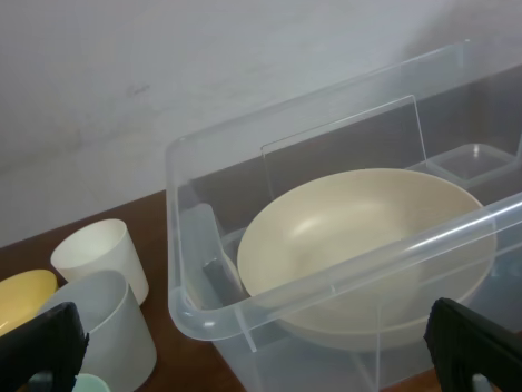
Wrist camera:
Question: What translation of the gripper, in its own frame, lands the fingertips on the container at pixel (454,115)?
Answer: 24.0 cm right, then 3.7 cm down, then 36.9 cm forward.

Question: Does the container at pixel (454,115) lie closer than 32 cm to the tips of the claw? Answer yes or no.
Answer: No.

